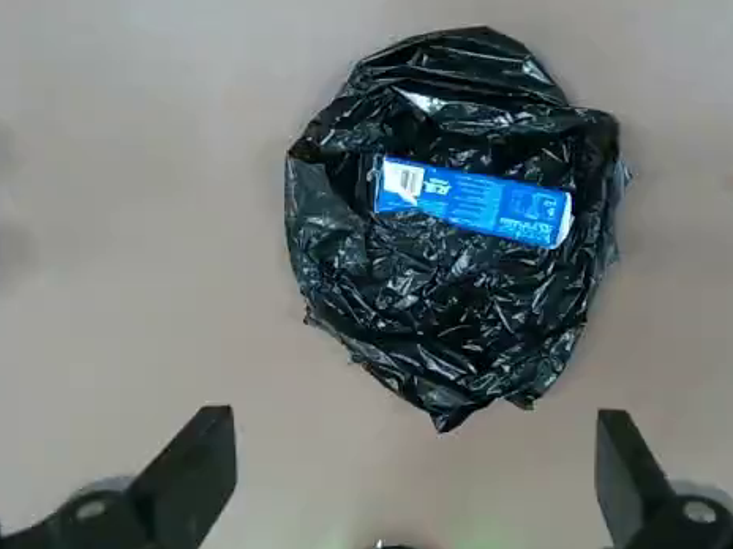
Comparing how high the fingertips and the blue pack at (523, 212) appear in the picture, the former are lower.
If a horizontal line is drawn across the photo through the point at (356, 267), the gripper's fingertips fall below it.
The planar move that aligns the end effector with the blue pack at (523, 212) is 68 mm right and 5 mm up.
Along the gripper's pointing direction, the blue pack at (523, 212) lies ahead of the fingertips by 424 mm.
